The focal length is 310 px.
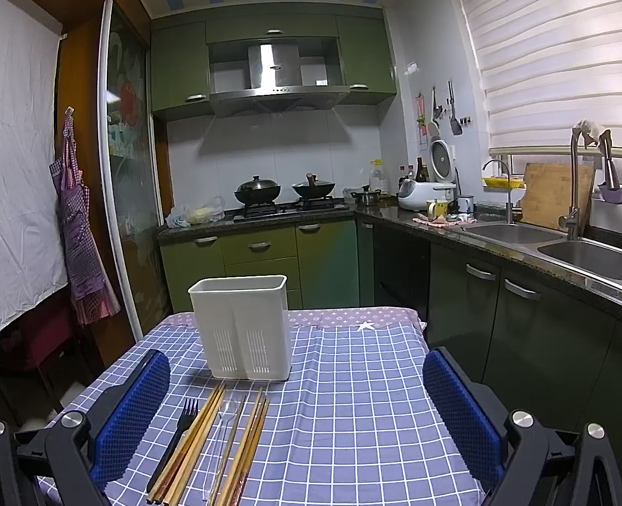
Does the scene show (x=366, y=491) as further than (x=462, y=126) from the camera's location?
No

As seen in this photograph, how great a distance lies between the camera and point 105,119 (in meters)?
1.102

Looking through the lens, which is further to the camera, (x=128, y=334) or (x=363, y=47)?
(x=363, y=47)

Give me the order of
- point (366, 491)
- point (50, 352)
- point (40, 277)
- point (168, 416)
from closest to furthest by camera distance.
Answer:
1. point (366, 491)
2. point (168, 416)
3. point (40, 277)
4. point (50, 352)

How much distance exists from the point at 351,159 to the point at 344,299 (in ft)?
3.818

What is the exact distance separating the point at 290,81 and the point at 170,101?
2.826 feet

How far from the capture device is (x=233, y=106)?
6.673 ft

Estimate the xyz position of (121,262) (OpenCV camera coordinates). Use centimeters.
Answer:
(-88.1, 3.6, 126.6)

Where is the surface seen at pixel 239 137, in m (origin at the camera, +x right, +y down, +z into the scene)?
(-0.551, -0.918, 2.309)

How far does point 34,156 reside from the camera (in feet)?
3.061

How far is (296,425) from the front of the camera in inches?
14.28

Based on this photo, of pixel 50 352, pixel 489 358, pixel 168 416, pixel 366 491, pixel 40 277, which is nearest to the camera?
pixel 366 491

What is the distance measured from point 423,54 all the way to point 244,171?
162.9 centimetres

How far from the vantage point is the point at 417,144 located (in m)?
2.100

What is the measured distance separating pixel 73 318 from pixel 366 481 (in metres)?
1.684

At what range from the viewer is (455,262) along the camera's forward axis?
3.327 feet

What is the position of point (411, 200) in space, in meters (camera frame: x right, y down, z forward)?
(0.567, -0.297, 1.680)

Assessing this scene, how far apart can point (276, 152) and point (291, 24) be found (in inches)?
41.28

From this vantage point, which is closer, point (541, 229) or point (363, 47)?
point (541, 229)

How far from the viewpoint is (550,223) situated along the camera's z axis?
1.012 meters

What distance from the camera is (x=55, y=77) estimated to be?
3.325 ft

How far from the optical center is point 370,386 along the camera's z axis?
435mm

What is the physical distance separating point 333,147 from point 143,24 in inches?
70.11
